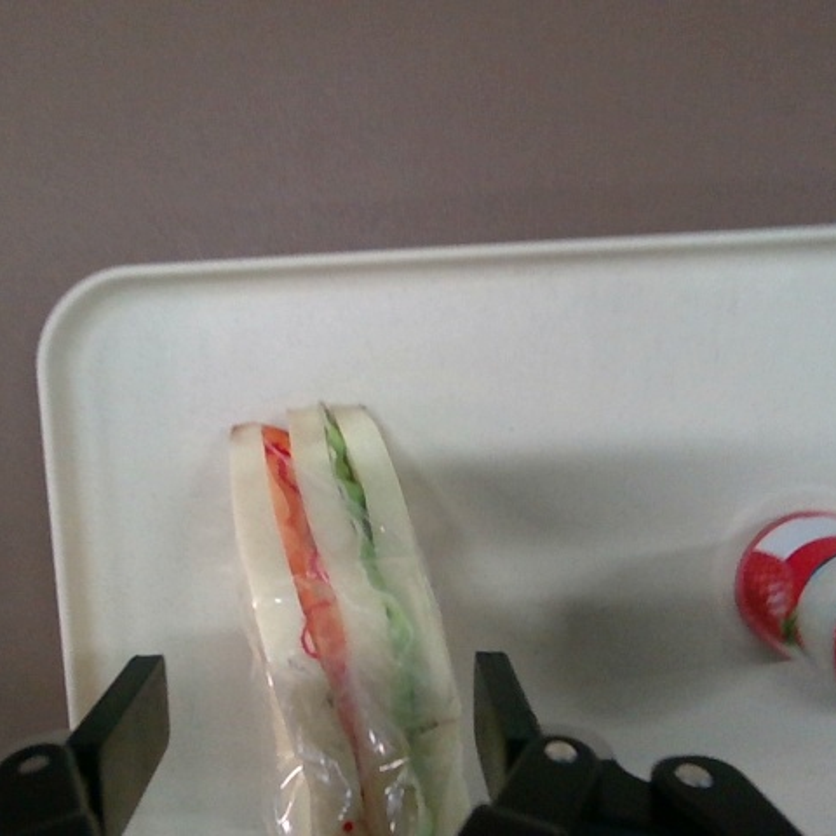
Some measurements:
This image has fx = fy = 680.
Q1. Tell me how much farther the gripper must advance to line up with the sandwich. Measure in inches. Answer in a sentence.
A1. Along the tool axis, the sandwich sits beyond the tool tip by 0.5 inches.

